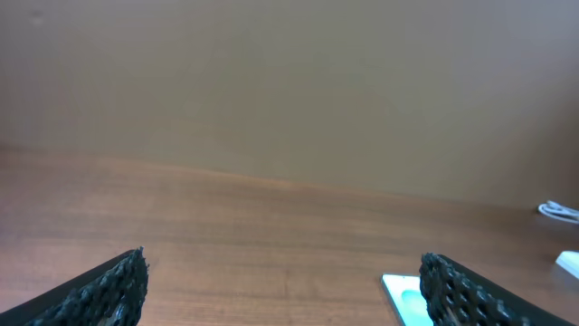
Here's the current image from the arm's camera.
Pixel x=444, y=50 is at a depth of 59.1 centimetres.
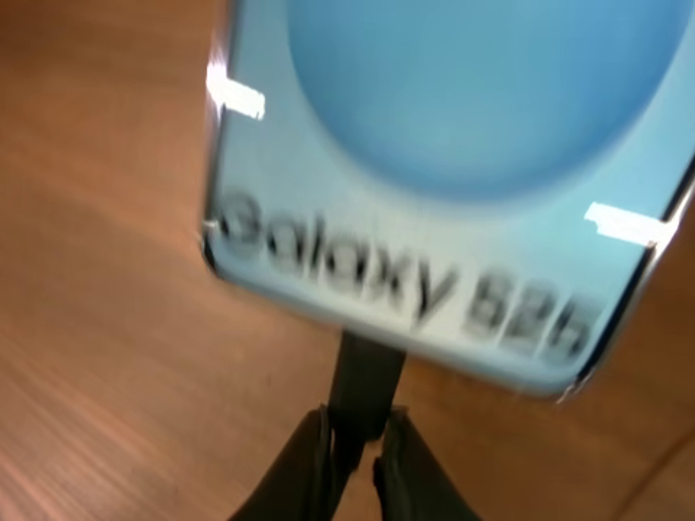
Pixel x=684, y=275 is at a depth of 29.7 centimetres.
